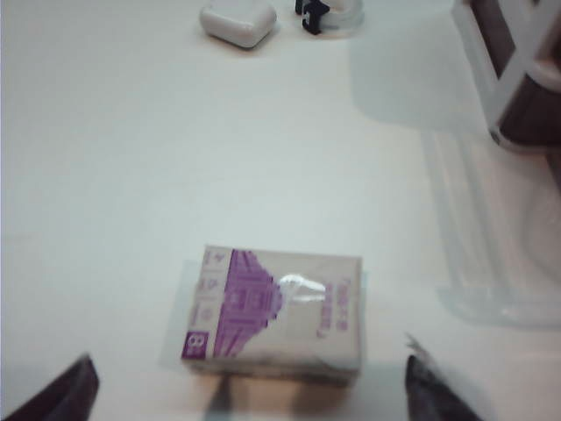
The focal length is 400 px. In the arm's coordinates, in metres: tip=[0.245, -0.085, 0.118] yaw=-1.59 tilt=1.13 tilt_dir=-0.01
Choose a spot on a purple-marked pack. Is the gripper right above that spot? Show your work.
Purple-marked pack: at (276, 311)
Spot straight below the gripper: below the image
Gap right in the image ≈ 0.004 m
Gap up in the image ≈ 0.040 m
Image right, in the arm's axes = (cos(yaw), sin(yaw)) = (cos(-1.59), sin(-1.59)) = (-0.019, -1.000)
Image up, in the arm's axes = (-sin(yaw), cos(yaw)) = (1.000, -0.019)
Move = gap right · image right + gap up · image up = 0.004 · (-0.019, -1.000) + 0.040 · (1.000, -0.019) = (0.040, -0.005) m
Target = tip + move = (0.245, -0.085) + (0.040, -0.005) = (0.285, -0.090) m
Distance to move = √(0.040² + (-0.005)²) = 0.040 m
Lined up (within 0.02 m)? 0.040 ≥ 0.02, so no
